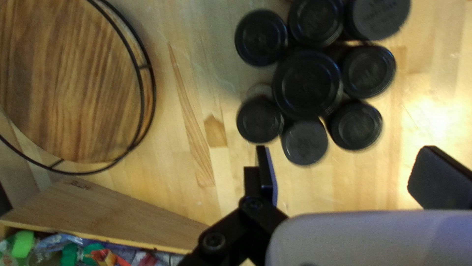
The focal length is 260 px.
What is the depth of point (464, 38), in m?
0.289
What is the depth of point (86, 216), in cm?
36.0
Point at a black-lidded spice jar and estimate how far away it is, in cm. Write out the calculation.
Position in the image: (261, 35)
Endpoints: (234, 38), (288, 38)
Size in the image = 288 - 234 = 54 px
Real size ≈ 4.4 cm
Depth = focal length · real size / size in the image = 260 · 4.4 / 54 = 21.2 cm
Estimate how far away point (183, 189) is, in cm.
40.3
